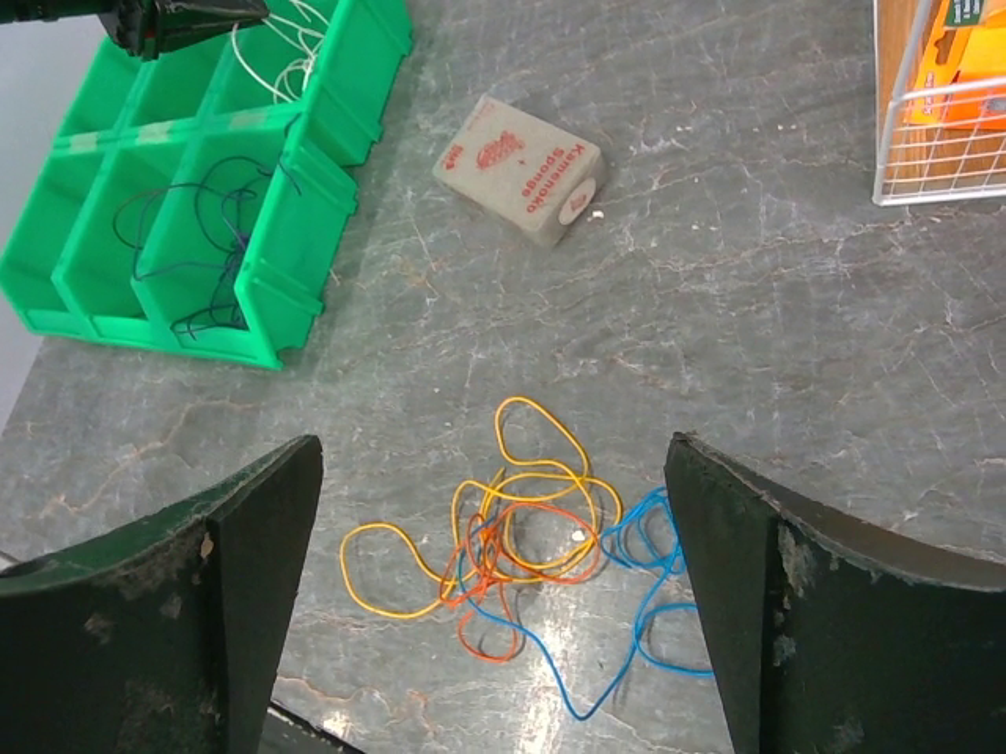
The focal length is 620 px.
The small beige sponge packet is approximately 7.0 centimetres in width.
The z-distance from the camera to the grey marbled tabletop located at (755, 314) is 33.3 centimetres.
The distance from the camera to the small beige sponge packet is 40.3 centimetres.
